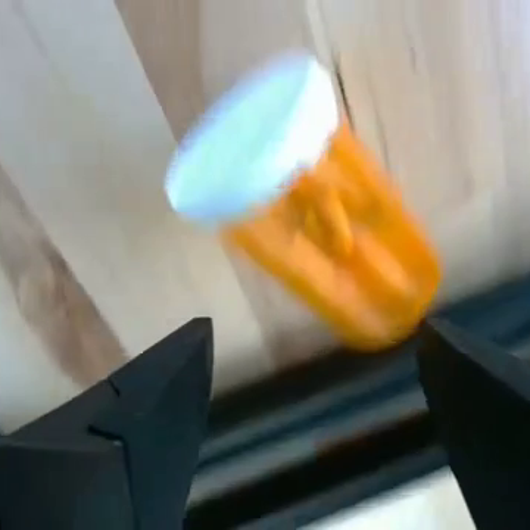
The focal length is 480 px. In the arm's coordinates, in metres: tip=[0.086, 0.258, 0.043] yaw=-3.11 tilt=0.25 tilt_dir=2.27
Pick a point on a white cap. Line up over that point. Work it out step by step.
White cap: pixel (256, 140)
Spot straight below the gripper: (311, 298)
Gap right in the image: about -0.014 m
Gap up in the image: about 0.044 m
Image right, in the arm's axes = (cos(yaw), sin(yaw)) = (cos(-3.11), sin(-3.11)) = (-1.000, -0.032)
Image up, in the arm's axes = (-sin(yaw), cos(yaw)) = (0.032, -1.000)
Move = gap right * image right + gap up * image up = -0.014 * (-1.000, -0.032) + 0.044 * (0.032, -1.000) = (0.015, -0.044) m
New position = tip + move = (0.086, 0.258) + (0.015, -0.044) = (0.101, 0.214) m
Distance to move = sqrt(0.015^2 + (-0.044)^2) = 0.046 m
Lined up before moving (within 0.02 m)? 0.046 >= 0.02, so no
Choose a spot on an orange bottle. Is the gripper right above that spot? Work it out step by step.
Orange bottle: pixel (276, 177)
Spot straight below the gripper: (311, 298)
Gap right in the image: about -0.011 m
Gap up in the image: about 0.038 m
Image right, in the arm's axes = (cos(yaw), sin(yaw)) = (cos(-3.11), sin(-3.11)) = (-1.000, -0.032)
Image up, in the arm's axes = (-sin(yaw), cos(yaw)) = (0.032, -1.000)
Move = gap right * image right + gap up * image up = -0.011 * (-1.000, -0.032) + 0.038 * (0.032, -1.000) = (0.012, -0.038) m
New position = tip + move = (0.086, 0.258) + (0.012, -0.038) = (0.098, 0.220) m
Distance to move = sqrt(0.012^2 + (-0.038)^2) = 0.040 m
Lined up (within 0.02 m)? 0.040 >= 0.02, so no
